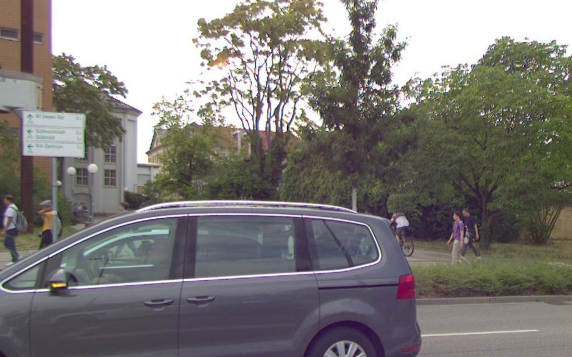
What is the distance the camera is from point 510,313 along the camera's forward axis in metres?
9.88

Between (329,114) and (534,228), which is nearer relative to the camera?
(329,114)

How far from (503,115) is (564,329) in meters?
11.1

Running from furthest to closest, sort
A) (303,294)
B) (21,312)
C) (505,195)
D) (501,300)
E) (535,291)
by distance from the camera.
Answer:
(505,195), (535,291), (501,300), (303,294), (21,312)

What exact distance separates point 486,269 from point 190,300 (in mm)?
9299

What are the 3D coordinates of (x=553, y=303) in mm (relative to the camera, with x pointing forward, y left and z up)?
(11101, -5432, -2421)

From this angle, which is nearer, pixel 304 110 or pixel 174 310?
pixel 174 310

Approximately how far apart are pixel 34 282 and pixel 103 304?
20.2 inches

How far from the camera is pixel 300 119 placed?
1175cm

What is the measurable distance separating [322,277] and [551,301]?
8.43 m

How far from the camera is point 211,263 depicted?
15.9 ft

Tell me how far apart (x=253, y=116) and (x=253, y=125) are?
0.68 meters

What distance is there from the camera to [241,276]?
4784 millimetres

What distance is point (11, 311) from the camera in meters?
4.38

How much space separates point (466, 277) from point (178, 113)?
134ft

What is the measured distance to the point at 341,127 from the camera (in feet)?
38.7

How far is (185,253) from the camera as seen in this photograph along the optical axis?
5.14 m

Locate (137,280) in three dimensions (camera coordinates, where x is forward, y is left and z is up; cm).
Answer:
(529, 132, -89)

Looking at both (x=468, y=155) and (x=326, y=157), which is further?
(x=468, y=155)

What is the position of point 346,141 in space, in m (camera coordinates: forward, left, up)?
(11.19, -1.18, 0.69)

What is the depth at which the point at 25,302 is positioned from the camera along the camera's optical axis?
4.45 m

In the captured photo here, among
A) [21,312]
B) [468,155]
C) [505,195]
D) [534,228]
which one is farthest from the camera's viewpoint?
[534,228]

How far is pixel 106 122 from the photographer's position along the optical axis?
7471 cm
